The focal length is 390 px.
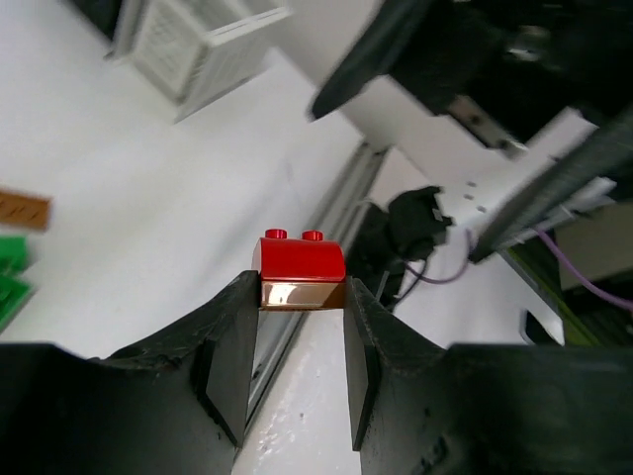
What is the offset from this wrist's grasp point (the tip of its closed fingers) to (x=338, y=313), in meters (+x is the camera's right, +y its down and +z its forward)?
(0.036, 0.080, 0.371)

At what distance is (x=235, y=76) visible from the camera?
0.551m

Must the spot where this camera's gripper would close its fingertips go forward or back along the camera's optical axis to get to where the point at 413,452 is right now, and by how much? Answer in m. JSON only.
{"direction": "back", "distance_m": 0.097}

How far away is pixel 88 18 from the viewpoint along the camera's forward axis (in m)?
0.475

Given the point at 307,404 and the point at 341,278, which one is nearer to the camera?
the point at 341,278

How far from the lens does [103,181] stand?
412mm

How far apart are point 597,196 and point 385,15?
43.2 cm

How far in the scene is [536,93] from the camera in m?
0.192

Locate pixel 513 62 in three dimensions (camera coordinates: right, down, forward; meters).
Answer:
(0.097, -0.088, 0.190)

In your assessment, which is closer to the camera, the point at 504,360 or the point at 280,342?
the point at 504,360

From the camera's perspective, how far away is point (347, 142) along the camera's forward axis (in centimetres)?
72.3

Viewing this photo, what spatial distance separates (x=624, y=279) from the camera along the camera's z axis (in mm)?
2843

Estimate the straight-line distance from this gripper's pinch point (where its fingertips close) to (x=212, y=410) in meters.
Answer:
0.074

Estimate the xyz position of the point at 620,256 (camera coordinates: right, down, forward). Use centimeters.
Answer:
(230.9, 12.0, 291.5)

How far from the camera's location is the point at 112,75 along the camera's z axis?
18.76 inches

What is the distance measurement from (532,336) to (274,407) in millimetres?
638

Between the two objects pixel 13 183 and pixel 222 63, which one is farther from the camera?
pixel 222 63

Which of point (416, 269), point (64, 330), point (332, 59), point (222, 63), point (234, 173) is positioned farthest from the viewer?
point (332, 59)

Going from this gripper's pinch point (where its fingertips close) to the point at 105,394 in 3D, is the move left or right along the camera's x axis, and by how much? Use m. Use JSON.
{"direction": "left", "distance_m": 0.019}

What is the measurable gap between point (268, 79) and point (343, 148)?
176mm

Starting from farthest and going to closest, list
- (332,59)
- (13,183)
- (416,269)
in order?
(332,59) → (416,269) → (13,183)

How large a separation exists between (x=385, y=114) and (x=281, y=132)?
25.0 cm

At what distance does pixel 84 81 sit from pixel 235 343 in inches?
18.87

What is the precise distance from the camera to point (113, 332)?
1.171ft

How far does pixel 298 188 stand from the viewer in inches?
23.15

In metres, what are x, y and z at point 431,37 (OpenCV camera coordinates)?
(0.058, -0.103, 0.194)

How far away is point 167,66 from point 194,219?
187 millimetres
